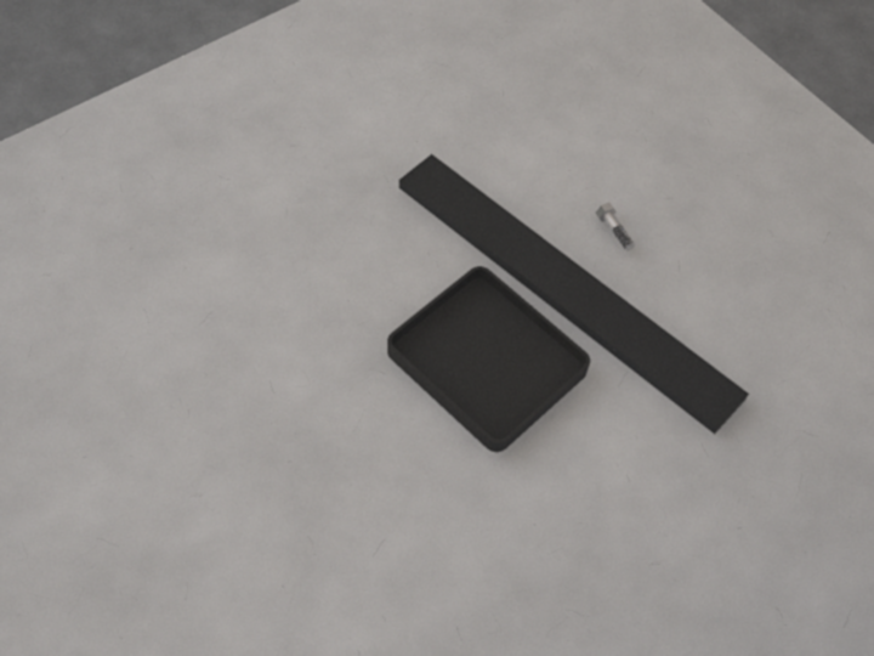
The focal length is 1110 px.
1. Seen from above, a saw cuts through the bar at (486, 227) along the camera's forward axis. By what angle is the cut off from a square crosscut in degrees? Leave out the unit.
43
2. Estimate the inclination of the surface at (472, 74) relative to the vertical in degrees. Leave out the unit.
90
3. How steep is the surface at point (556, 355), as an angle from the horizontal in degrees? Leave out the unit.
0
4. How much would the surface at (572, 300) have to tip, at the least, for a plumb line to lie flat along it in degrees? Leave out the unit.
90
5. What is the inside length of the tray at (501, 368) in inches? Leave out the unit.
4
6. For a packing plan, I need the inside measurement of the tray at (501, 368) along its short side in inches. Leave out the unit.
3
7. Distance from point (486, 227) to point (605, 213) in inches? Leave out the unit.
3
